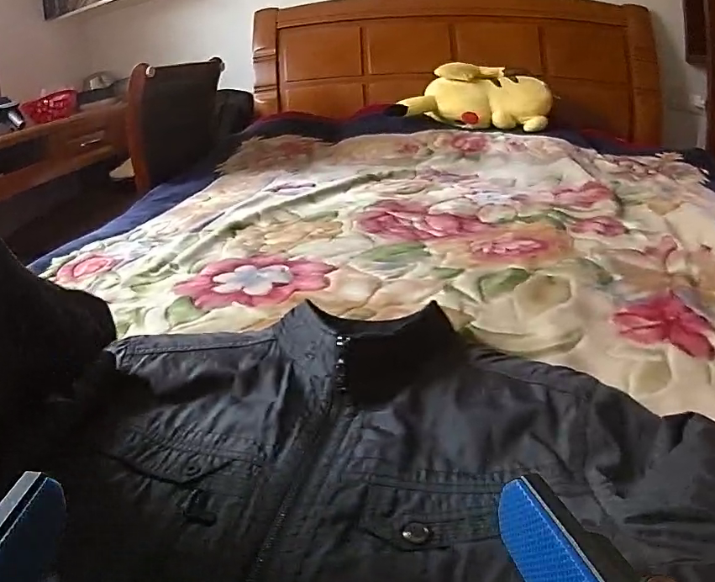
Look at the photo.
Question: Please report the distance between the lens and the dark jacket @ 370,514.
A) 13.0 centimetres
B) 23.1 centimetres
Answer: B

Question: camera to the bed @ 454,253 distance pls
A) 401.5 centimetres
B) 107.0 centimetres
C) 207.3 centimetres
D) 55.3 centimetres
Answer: D

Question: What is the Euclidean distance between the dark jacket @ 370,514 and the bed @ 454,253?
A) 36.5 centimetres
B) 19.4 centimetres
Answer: A

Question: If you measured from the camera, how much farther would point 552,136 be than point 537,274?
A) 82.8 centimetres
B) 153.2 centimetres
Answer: A

